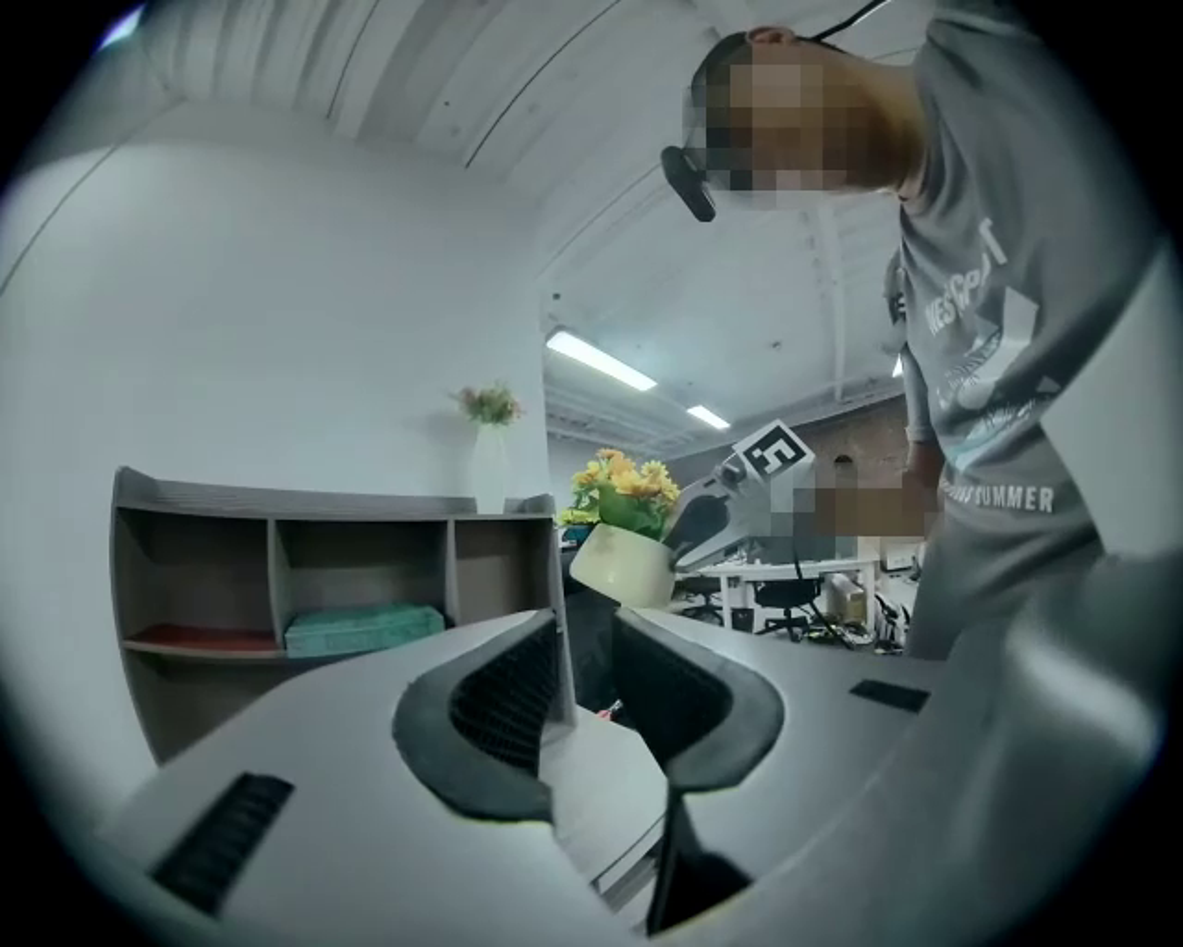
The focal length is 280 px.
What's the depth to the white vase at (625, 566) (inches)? 11.1
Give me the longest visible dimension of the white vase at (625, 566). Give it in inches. 4.4
